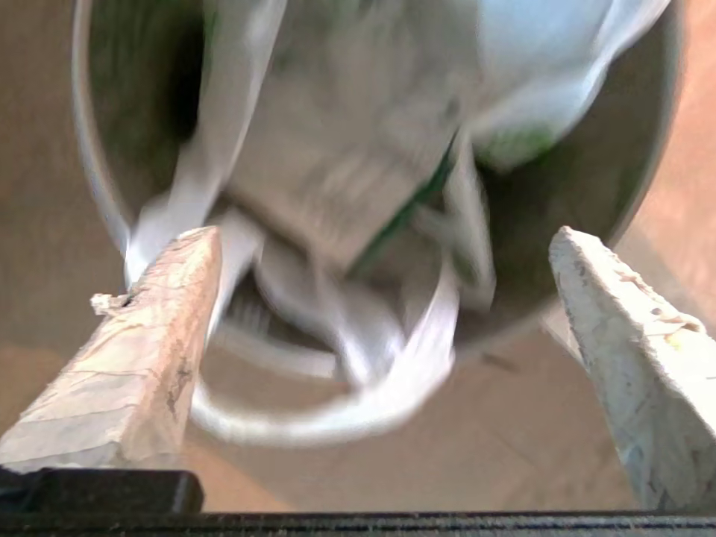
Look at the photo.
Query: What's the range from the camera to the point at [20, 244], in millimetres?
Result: 455
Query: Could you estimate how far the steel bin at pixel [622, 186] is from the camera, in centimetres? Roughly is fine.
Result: 21
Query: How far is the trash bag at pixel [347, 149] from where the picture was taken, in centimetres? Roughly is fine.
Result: 28
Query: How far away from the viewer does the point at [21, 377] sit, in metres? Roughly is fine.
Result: 0.50
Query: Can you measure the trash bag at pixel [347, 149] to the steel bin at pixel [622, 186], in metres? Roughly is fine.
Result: 0.14
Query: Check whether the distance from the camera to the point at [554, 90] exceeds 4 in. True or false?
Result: True.
